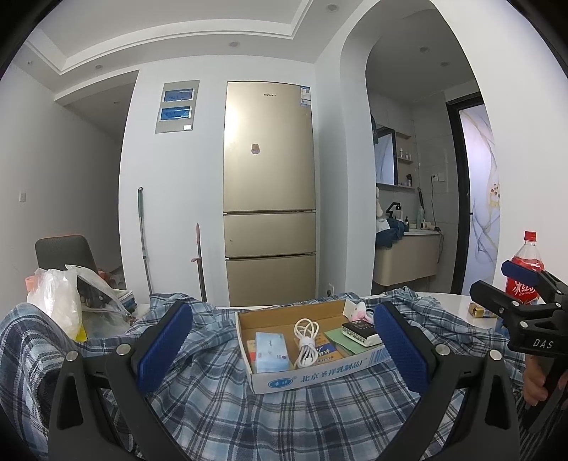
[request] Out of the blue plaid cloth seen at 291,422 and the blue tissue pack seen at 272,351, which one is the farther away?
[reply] blue tissue pack
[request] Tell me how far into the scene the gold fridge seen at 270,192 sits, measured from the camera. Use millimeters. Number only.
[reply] 1176
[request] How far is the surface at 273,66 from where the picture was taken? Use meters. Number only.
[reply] 1.540
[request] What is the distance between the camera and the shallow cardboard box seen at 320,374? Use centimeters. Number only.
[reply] 24.4
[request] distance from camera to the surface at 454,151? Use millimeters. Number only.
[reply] 1505
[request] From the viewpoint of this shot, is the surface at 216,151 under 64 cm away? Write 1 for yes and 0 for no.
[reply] 0
